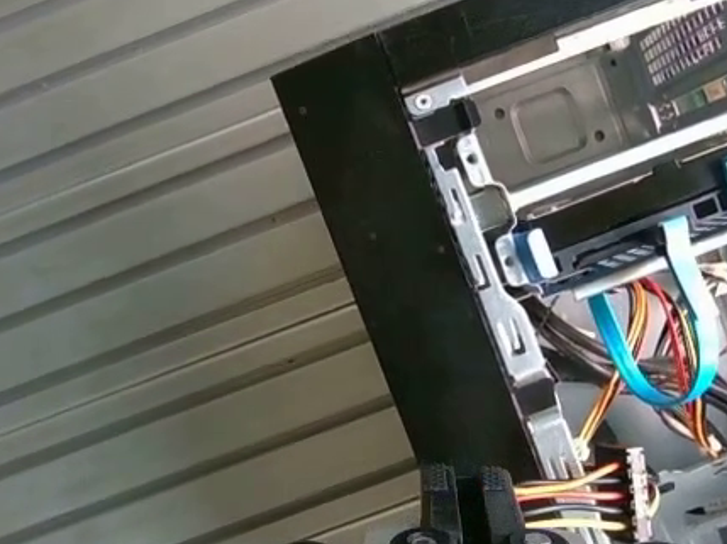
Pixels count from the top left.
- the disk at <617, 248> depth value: 21.9 cm
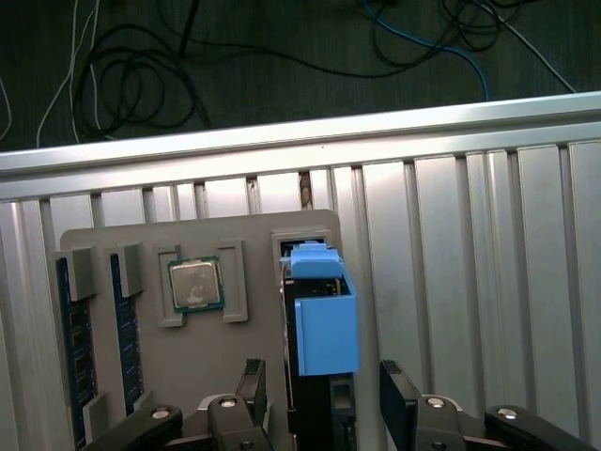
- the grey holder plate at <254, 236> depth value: 27.4 cm
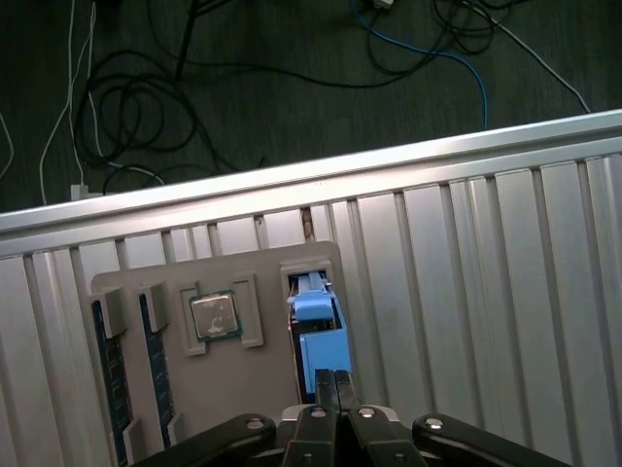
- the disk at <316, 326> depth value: 17.1 cm
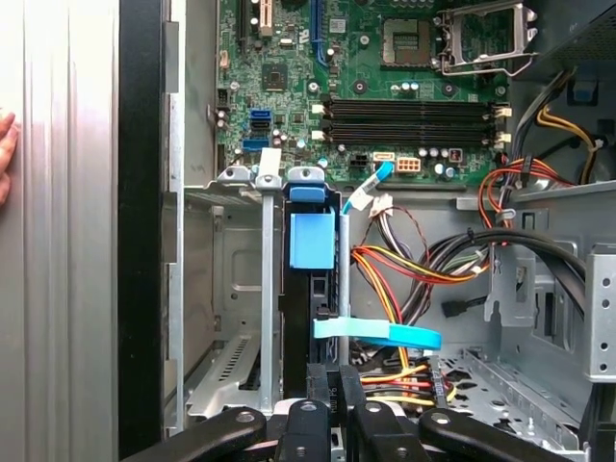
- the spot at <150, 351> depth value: 16.5 cm
